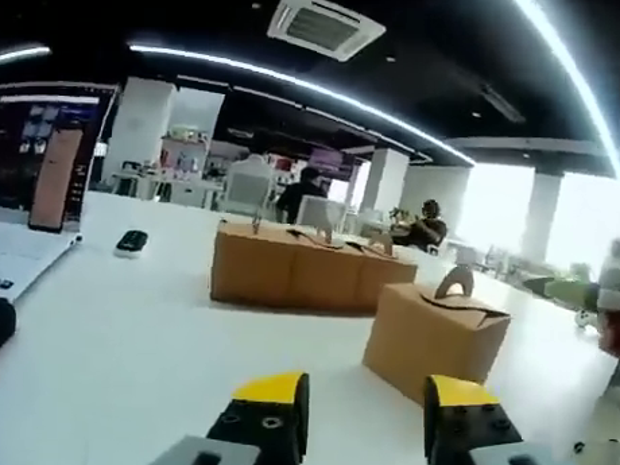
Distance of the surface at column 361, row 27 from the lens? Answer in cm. 200.8 centimetres
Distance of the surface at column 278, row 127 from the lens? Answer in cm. 573.0 centimetres
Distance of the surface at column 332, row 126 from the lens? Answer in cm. 565.5 centimetres
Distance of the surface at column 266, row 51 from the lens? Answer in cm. 313.1 centimetres
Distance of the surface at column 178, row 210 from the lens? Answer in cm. 90.8 centimetres
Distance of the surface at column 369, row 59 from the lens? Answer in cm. 287.1 centimetres
